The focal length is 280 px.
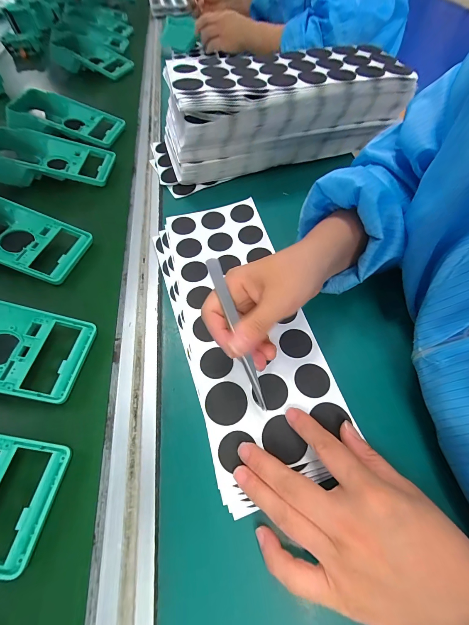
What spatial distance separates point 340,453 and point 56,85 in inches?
43.90

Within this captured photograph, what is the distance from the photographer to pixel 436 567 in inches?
5.34

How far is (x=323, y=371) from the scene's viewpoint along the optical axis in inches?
9.58

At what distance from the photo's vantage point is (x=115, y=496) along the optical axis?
0.206m

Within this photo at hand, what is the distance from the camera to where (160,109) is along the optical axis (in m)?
0.562

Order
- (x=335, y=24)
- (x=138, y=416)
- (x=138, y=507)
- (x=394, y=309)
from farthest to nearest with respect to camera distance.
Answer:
1. (x=335, y=24)
2. (x=394, y=309)
3. (x=138, y=416)
4. (x=138, y=507)

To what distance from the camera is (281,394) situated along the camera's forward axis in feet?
0.766

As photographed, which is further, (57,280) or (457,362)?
(57,280)

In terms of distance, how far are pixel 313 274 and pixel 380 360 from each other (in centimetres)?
11.3

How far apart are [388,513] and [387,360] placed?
0.452 ft

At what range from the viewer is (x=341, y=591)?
148 mm

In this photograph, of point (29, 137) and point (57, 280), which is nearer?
point (57, 280)

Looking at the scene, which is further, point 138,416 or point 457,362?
point 138,416

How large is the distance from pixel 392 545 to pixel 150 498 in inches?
6.17

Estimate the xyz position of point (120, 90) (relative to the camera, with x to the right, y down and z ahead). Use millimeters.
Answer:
(-277, -537, 671)

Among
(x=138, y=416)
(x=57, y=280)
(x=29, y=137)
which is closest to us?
(x=138, y=416)

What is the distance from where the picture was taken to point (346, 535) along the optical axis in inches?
5.85

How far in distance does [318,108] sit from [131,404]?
39.6 centimetres

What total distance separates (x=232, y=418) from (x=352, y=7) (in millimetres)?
690

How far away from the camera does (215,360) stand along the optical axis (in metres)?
0.251

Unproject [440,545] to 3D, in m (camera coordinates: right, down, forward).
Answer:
(0.104, 0.117, 0.139)

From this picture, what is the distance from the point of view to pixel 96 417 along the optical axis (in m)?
0.253

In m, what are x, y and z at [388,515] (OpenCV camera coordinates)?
(0.081, 0.107, 0.146)
